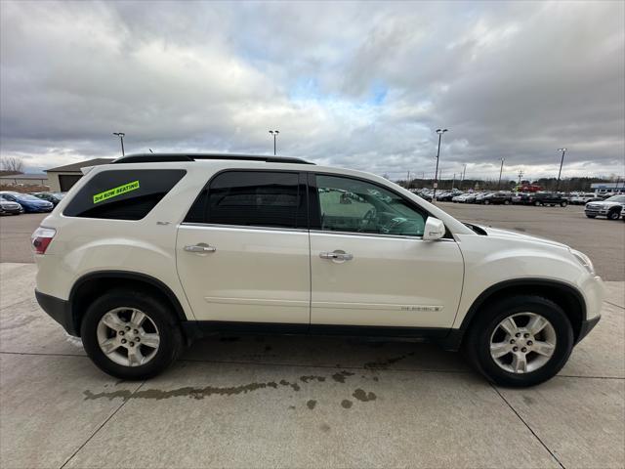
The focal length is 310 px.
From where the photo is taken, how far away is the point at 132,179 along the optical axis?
105 inches

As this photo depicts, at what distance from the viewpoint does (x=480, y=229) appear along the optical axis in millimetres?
2912

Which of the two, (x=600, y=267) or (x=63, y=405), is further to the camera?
(x=600, y=267)

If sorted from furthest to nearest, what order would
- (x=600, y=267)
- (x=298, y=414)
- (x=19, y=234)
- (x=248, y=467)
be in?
(x=19, y=234) → (x=600, y=267) → (x=298, y=414) → (x=248, y=467)

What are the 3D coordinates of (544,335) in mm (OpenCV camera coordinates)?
(1963, 855, 2664)

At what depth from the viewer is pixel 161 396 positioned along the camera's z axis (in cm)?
252

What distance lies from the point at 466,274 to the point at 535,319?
75 centimetres

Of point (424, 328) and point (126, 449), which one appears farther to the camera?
point (424, 328)

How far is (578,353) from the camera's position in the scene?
324 cm

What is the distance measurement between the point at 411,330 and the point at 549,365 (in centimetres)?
119

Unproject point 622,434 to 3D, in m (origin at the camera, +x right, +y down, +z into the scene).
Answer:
(2.17, 1.40, 2.20)

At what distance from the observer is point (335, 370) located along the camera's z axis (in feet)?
9.48

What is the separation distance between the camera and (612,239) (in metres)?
11.0

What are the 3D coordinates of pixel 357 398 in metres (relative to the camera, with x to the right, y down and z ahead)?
(0.36, 1.31, 2.53)

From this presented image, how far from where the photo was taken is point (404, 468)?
6.33 feet

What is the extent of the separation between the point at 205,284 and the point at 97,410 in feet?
3.95

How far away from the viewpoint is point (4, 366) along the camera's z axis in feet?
9.50

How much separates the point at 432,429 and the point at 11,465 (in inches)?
106

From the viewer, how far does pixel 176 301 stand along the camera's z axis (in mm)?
2582

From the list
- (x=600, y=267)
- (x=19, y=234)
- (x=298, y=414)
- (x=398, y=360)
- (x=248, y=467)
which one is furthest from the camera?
(x=19, y=234)

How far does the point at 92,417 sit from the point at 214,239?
1552mm

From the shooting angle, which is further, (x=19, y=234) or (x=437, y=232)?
(x=19, y=234)

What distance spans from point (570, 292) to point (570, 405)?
882mm
